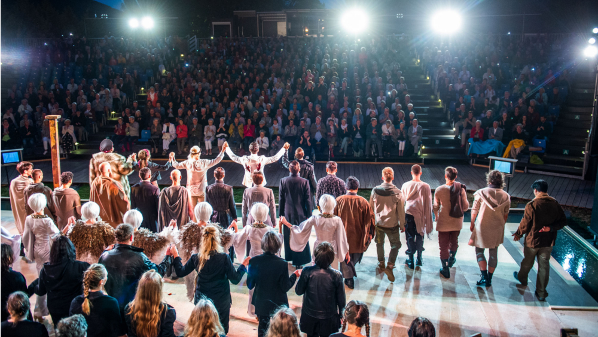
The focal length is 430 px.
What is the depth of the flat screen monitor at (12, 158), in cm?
773.4
